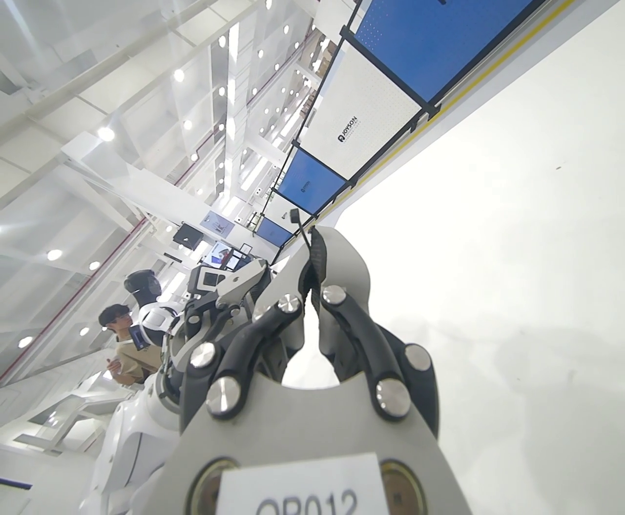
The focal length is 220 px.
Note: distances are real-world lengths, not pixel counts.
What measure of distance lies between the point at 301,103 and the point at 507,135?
6358mm

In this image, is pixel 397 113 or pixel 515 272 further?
pixel 397 113

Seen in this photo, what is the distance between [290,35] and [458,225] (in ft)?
21.894

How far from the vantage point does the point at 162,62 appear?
282.7 cm

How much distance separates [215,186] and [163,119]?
199.3cm

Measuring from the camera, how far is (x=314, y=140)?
2.461m

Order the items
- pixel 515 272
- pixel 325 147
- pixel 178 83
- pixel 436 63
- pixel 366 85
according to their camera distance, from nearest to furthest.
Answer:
pixel 515 272
pixel 436 63
pixel 366 85
pixel 325 147
pixel 178 83

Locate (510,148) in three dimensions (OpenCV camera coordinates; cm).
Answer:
(22.5, -11.4, 26.3)

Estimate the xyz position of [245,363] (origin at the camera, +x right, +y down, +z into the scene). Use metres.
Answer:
(-0.025, 0.038, 0.068)

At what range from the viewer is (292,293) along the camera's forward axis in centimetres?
9.8

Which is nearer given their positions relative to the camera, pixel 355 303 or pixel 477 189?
pixel 355 303

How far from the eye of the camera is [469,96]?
60.49 inches

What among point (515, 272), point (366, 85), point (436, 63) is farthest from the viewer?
point (366, 85)

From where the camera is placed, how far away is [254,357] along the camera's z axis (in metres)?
0.071

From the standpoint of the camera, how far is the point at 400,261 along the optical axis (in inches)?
13.23

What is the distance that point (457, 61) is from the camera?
4.687 feet

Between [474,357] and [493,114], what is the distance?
1.132 feet

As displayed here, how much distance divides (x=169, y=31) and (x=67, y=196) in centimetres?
263.1

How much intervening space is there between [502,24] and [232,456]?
2.016m

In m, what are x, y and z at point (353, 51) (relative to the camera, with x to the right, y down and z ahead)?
(0.212, -1.425, 1.614)

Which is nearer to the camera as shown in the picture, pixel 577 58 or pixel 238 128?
pixel 577 58

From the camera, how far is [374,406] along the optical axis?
57 mm

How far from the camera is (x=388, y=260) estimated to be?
36.6 centimetres
